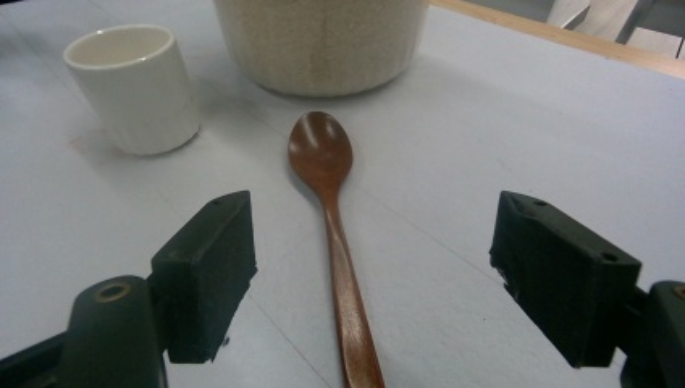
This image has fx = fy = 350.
**How wide does the cup at pixel column 130, row 75 measure? Answer in a sentence.**
To grasp the cup at pixel column 130, row 75, the gripper must open about 6 centimetres.

**The cup at pixel column 130, row 75 length? Answer in a sentence.**
The maximum extent of the cup at pixel column 130, row 75 is roughly 9 centimetres.

**From the camera, how far is the cup at pixel column 130, row 75? Answer in a sentence.**
The image puts the cup at pixel column 130, row 75 at a depth of 20 centimetres.

